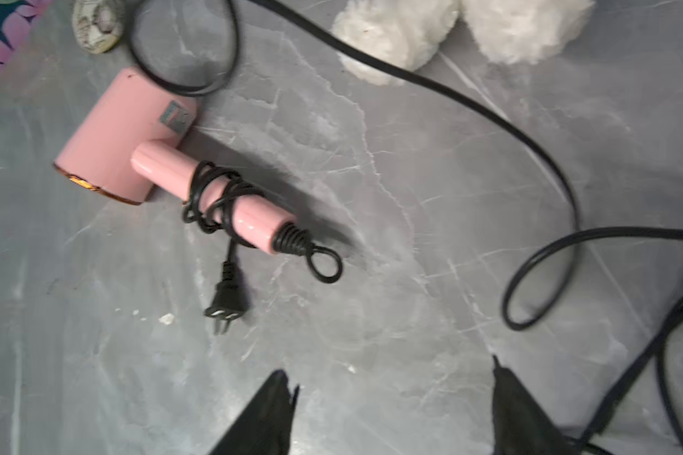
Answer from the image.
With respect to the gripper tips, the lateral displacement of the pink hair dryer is 236 millimetres left.
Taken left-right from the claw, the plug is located 122 millimetres left.
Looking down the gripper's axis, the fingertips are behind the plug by 158 millimetres.
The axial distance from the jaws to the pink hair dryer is 240 millimetres.
